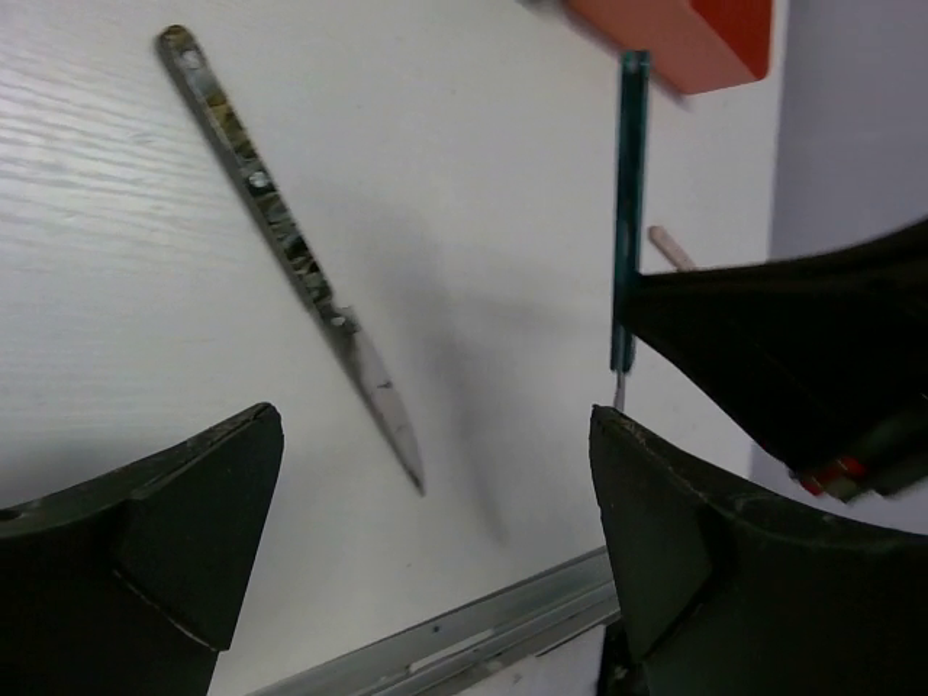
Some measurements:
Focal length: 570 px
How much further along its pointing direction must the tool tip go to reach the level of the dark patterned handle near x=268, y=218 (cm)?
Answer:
The dark patterned handle near x=268, y=218: 10.6cm.
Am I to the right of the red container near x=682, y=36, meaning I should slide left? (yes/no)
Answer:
No
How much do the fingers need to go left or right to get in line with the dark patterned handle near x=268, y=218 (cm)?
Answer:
7.0cm to the left or so.
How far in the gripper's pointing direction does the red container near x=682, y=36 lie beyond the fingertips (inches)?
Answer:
Still 13.4in.
